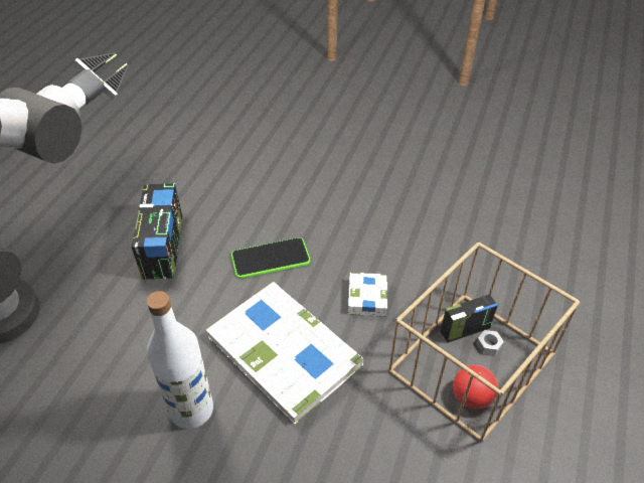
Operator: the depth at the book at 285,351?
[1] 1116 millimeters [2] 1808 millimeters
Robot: 1
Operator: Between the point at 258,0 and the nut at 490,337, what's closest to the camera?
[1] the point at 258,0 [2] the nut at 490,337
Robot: 2
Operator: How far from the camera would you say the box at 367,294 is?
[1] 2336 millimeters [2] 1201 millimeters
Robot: 2
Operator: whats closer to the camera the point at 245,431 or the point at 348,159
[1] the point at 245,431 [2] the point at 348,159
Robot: 1
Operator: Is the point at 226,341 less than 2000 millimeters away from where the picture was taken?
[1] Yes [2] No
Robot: 1
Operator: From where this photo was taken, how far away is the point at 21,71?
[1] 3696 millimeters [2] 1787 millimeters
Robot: 2
